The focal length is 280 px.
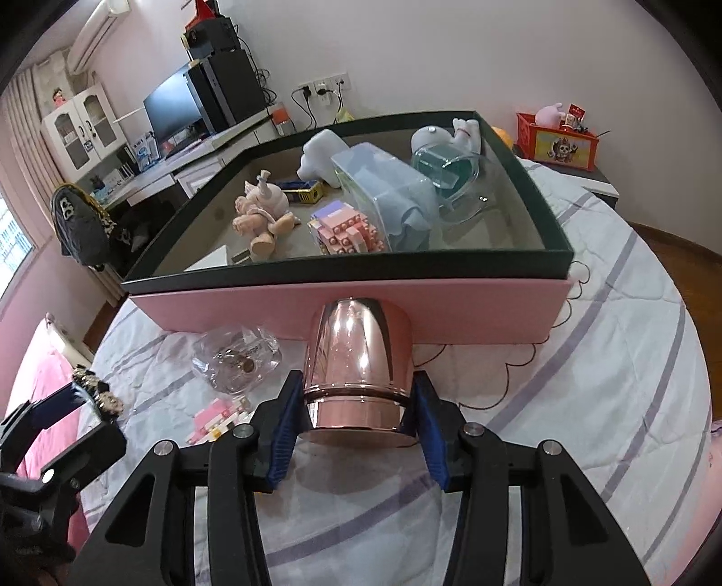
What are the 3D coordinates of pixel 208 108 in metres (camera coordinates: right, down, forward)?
(-0.621, -0.842, 0.819)

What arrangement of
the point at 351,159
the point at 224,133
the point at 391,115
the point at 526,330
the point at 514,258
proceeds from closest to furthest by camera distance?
the point at 514,258
the point at 526,330
the point at 351,159
the point at 391,115
the point at 224,133

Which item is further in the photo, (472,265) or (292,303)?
(292,303)

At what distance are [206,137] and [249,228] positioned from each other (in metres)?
1.243

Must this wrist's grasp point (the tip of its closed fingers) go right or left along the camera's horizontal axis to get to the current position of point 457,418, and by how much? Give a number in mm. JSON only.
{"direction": "right", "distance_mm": 32}

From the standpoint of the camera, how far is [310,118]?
110.6cm

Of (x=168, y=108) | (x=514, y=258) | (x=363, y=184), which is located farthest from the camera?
(x=168, y=108)

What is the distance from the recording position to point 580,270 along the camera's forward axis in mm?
134

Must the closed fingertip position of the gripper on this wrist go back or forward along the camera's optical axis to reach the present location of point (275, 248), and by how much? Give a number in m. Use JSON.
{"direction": "forward", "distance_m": 0.083}

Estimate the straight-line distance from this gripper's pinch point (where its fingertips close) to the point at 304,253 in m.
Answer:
0.112

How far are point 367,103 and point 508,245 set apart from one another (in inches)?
47.92

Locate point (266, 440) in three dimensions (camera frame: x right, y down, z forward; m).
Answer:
(-0.026, 0.039, 0.072)

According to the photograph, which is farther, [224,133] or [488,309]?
[224,133]

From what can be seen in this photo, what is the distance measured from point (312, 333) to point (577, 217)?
0.715ft

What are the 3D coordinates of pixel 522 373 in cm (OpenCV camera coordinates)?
(7.9, 3.0, 11.2)

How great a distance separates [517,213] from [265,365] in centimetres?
16.7

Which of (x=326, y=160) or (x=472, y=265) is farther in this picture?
(x=326, y=160)

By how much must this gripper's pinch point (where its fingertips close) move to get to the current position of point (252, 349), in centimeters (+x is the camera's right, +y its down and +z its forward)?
(-5.5, -1.5, 0.7)

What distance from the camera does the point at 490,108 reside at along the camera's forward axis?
0.855 metres

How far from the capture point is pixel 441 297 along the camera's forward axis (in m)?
0.107

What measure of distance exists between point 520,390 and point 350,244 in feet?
0.339

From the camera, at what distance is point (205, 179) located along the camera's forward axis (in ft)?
2.986

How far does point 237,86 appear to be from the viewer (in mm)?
822

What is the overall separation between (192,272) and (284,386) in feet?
0.274

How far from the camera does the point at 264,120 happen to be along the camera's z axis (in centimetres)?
100.1

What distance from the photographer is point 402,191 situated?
121 mm

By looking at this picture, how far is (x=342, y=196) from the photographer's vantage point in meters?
0.243
